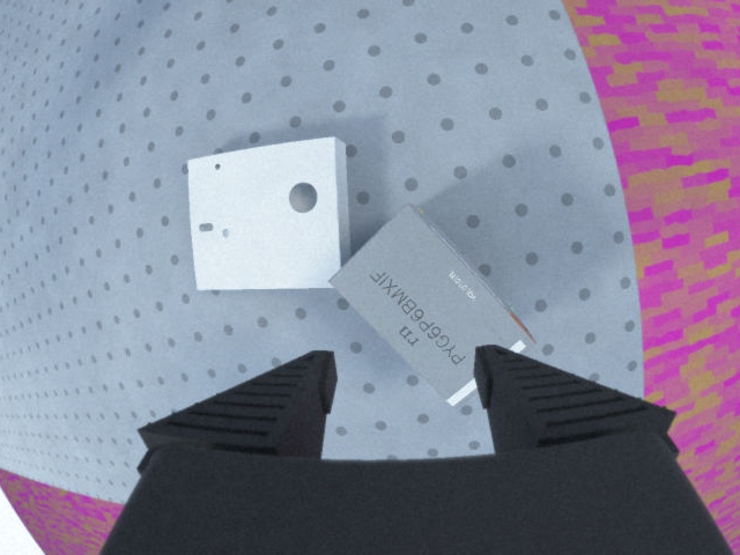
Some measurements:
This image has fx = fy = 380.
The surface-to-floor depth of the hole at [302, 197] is 0.021 metres.
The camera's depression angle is 75°.
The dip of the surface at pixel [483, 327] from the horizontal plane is 0°.
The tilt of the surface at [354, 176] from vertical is 90°.
